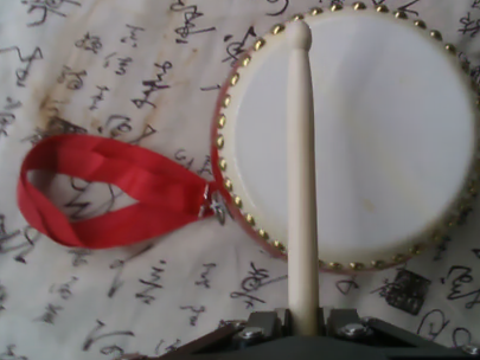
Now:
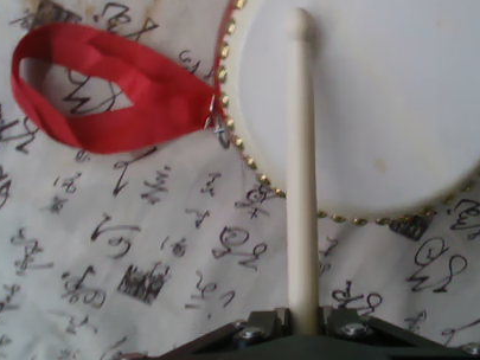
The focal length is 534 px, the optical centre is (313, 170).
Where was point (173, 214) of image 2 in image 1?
[167, 313]
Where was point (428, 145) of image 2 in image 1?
[405, 175]
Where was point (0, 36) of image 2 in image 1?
[11, 152]
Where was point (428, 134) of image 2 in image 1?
[404, 165]
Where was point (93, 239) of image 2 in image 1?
[84, 349]
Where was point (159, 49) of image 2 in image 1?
[157, 150]
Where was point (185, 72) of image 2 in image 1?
[181, 168]
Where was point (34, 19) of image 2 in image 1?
[44, 135]
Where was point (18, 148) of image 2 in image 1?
[16, 258]
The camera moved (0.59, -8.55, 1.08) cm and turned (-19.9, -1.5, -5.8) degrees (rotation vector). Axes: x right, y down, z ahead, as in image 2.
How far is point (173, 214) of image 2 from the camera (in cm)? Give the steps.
In image 1: (167, 313)
Lens distortion: small
Corrected for the turn = (167, 313) rotated by (19.9, 1.5, 5.8) degrees = (182, 110)
Shift in y = 110 - 214 = -104 px
Pixels from centre = 110 - 170 = -60 px
Depth = (focal length × move down - pixels from centre × move ahead) / shift = (534 × (-8.55) - (-60) × 1.08) / (-104) = (-4565.7 - (-64.8)) / (-104) = -4500.9 / (-104) = 43.3 cm
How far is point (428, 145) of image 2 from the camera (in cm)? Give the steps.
In image 1: (405, 175)
Lens distortion: small
Corrected for the turn = (405, 175) rotated by (19.9, 1.5, 5.8) degrees = (434, -7)
Shift in y = -7 - 145 = -152 px
Pixels from centre = -7 - 170 = -177 px
Depth = (focal length × move down - pixels from centre × move ahead) / shift = (534 × (-8.55) - (-177) × 1.08) / (-152) = (-4565.7 - (-191.16)) / (-152) = -4374.54 / (-152) = 28.8 cm
